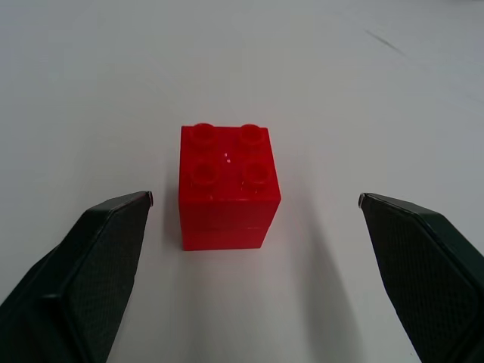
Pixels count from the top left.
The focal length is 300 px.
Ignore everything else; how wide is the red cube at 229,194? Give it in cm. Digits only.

3.1

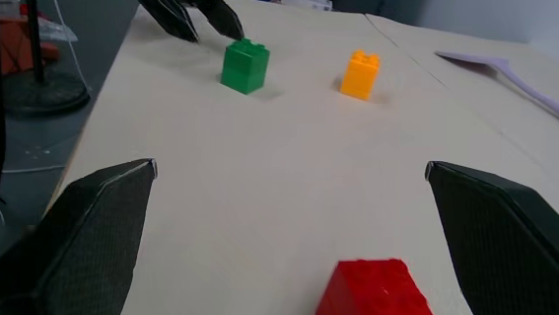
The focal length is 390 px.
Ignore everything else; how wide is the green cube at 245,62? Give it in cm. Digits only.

3.8

